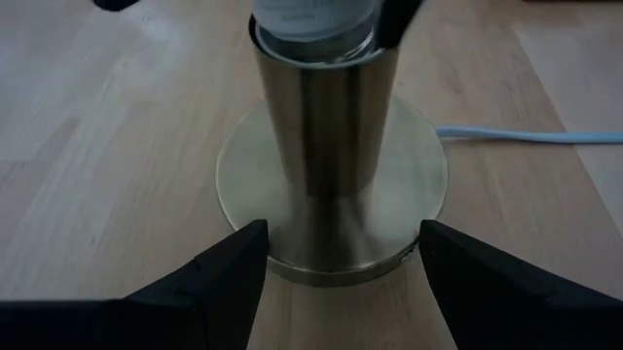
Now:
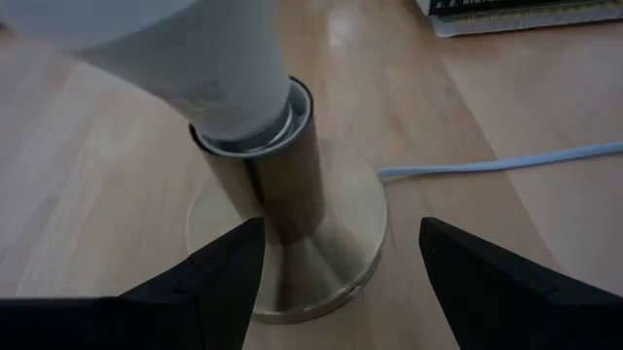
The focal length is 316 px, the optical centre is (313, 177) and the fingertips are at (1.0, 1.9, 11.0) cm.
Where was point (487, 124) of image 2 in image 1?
[556, 95]
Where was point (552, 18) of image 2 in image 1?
out of view
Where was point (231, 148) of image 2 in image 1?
[289, 53]
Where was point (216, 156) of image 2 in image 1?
[271, 58]
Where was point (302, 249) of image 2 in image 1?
[339, 208]
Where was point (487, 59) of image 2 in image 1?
[563, 29]
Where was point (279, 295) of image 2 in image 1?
[307, 252]
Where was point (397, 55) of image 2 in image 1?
[460, 13]
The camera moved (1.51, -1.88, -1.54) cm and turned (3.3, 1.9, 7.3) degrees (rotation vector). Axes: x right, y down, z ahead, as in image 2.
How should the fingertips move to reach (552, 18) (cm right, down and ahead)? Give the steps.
Match in image 1: out of view, so can't triangulate
Depth ≈ 24.3 cm
Right of the camera ≈ 18.6 cm
Down from the camera ≈ -12.4 cm
Offset = (right, down, depth) - fingertips = (18.6, -12.4, 24.3) - (1.0, 1.9, 11.0) = (17.6, -14.3, 13.3) cm
Is that point where the fingertips would close? no
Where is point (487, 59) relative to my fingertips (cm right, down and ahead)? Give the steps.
Match in image 1: (563, 29)
Lens distortion: small
Without the rotation = (563, 29) rotated by (-3.3, -1.9, -7.3) degrees = (522, 26)
Parallax in x = 522 - 487 = 35 px
Pixels from centre = 522 - 313 = 209 px
Depth = (focal length · move right - pixels from centre · move ahead) / parallax = (316 · 1.51 - 209 · (-1.54)) / 35 = (477.16 - (-321.86)) / 35 = 799.02 / 35 = 22.8 cm
Right of the camera = (x - centre x) · depth / focal length = (487 - 313) · 22.8 / 316 = 12.6 cm
Down from the camera = (y - centre y) · depth / focal length = (59 - 177) · 22.8 / 316 = -8.5 cm
Offset = (right, down, depth) - fingertips = (12.6, -8.5, 22.8) - (1.0, 1.9, 11.0) = (11.6, -10.4, 11.8) cm
Is that point where the fingertips would close? no
